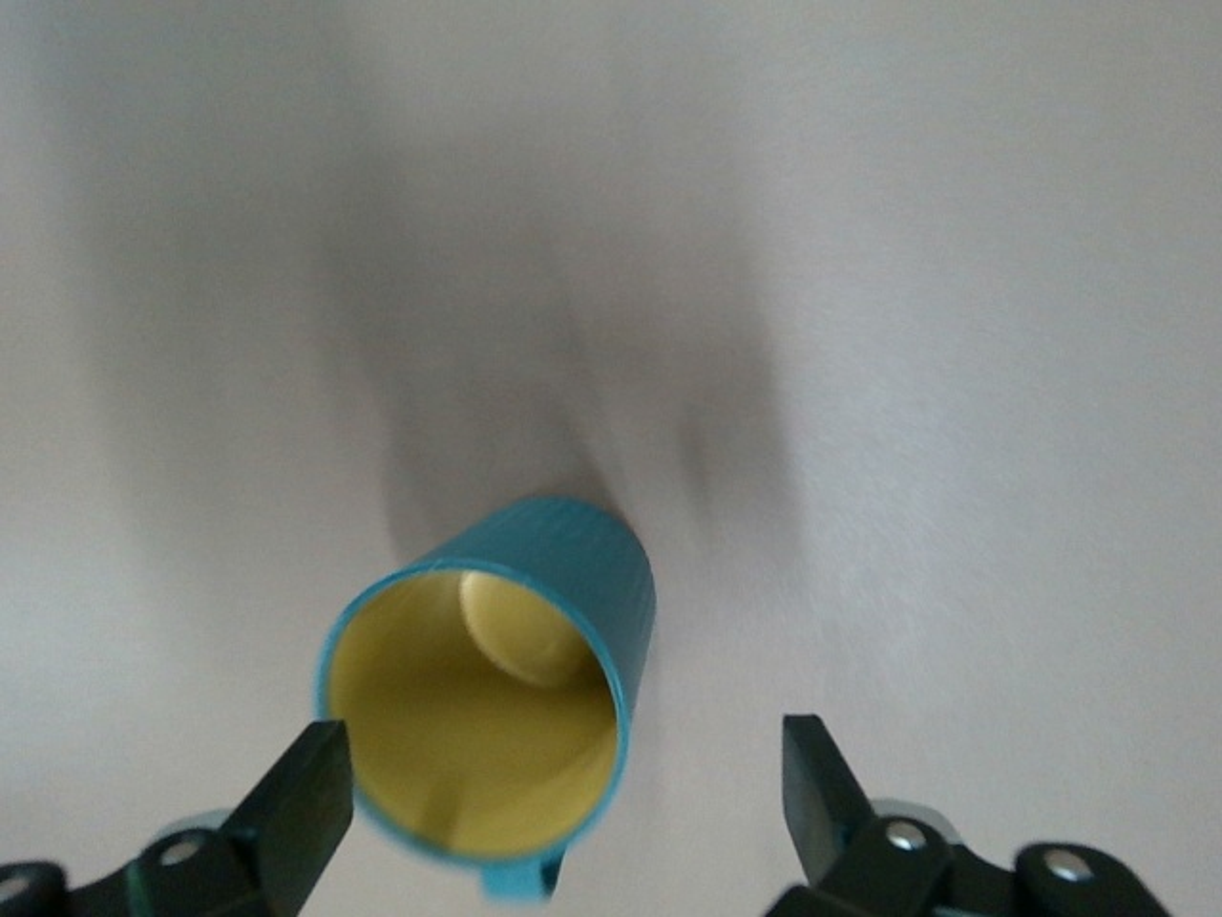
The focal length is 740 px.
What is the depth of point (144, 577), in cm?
29.4
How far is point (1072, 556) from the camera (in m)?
0.241
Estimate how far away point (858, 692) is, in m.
0.258
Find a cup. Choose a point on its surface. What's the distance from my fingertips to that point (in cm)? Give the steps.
Where the fingertips would meet: pixel (567, 730), depth ≈ 16.4 cm
Cup: pixel (482, 669), depth ≈ 25.3 cm
Forward = object depth − fingertip depth = 25.3 − 16.4 = 8.9 cm
Right of the fingertips ≈ -3.5 cm
Down from the fingertips ≈ 1.2 cm
Total distance = √(forward² + right² + down²) = √(8.9² + (-3.5)² + 1.2²) = 9.6 cm
